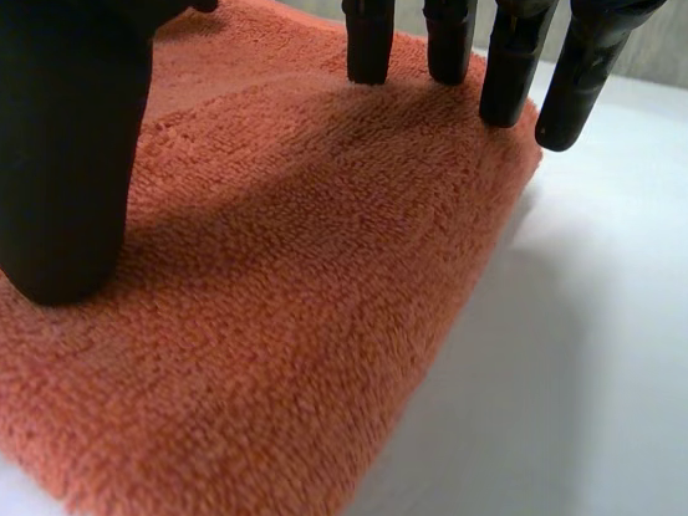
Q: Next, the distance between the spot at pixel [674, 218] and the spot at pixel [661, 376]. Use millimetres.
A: That's roughly 112 mm.
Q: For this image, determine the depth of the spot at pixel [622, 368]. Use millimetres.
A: The depth is 174 mm.
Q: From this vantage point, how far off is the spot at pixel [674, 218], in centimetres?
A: The spot at pixel [674, 218] sits about 24.6 cm away.
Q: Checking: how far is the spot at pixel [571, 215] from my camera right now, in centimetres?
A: Approximately 24.8 cm.
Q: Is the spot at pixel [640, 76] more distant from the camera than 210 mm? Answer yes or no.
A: Yes
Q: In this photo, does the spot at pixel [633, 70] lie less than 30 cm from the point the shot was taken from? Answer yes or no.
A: No
